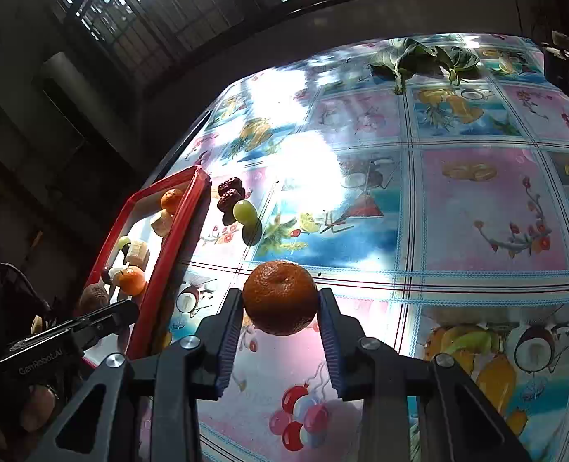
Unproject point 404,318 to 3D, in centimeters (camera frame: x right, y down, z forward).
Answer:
(7.6, 5.5, 14.2)

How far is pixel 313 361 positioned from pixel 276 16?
1458 millimetres

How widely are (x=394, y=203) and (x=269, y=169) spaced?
0.530 ft

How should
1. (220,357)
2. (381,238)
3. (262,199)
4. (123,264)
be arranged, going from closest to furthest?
1. (220,357)
2. (381,238)
3. (262,199)
4. (123,264)

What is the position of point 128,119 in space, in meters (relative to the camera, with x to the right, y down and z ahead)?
(-1.260, -0.915, 1.636)

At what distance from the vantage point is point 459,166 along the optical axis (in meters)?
0.183

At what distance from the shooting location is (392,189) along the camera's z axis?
204mm

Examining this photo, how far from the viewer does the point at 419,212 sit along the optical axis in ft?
0.590

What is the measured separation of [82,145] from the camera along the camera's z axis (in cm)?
133.6

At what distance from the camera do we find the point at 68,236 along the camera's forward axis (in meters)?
1.386

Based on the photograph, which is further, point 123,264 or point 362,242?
point 123,264

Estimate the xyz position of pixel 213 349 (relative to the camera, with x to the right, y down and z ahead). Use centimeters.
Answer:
(-2.2, 3.8, 7.2)

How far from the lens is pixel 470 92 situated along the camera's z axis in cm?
23.0

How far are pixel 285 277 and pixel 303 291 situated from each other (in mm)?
10

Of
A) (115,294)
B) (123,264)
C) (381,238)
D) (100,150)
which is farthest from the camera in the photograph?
(100,150)

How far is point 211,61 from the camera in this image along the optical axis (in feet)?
4.099

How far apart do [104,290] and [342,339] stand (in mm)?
361

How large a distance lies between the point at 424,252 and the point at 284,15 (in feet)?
4.503

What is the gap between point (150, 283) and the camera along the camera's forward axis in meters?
0.230

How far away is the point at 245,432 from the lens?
0.134 m

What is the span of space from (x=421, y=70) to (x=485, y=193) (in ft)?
0.898

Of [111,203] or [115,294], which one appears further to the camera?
[111,203]
